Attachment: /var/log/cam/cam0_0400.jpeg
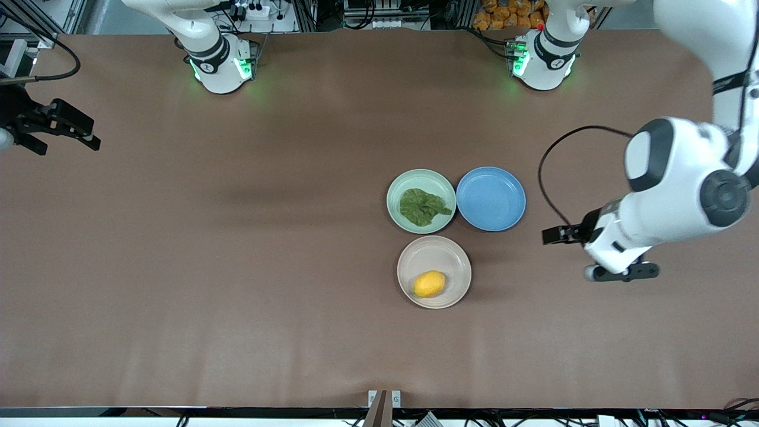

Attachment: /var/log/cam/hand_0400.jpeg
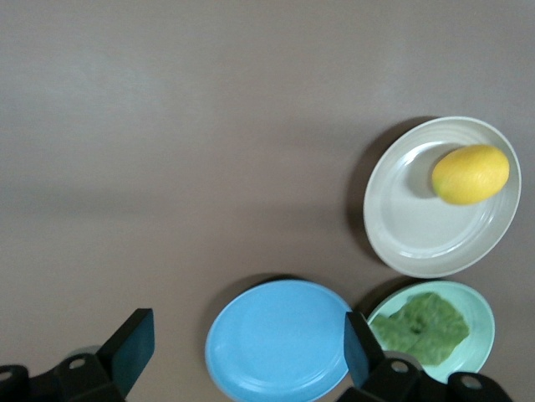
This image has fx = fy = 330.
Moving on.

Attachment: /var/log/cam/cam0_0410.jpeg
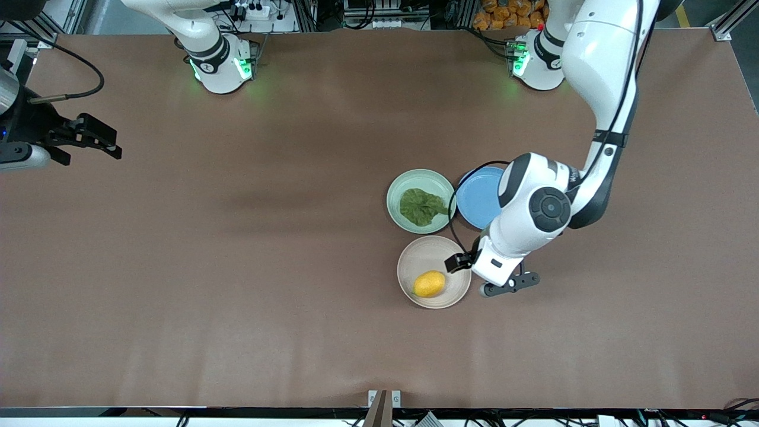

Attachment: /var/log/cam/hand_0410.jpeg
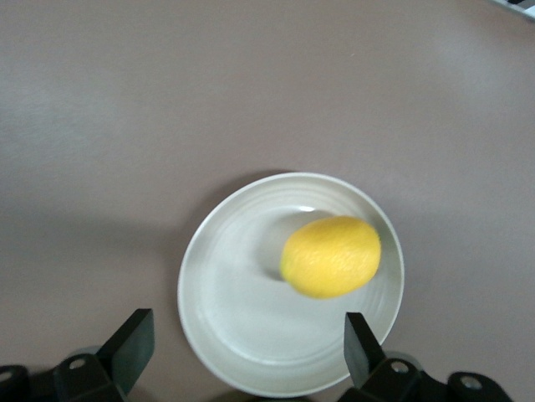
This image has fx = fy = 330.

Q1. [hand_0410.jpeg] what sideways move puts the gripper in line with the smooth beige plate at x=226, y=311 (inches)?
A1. Should be 1.1 inches to the left.

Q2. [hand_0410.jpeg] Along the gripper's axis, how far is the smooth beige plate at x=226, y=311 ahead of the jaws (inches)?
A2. Close to 4.5 inches.

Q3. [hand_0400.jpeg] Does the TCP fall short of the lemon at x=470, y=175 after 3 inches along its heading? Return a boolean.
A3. true

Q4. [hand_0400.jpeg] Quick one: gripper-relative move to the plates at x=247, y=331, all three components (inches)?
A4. Should be 0.8 inches to the left, 5.0 inches down and 9.9 inches forward.

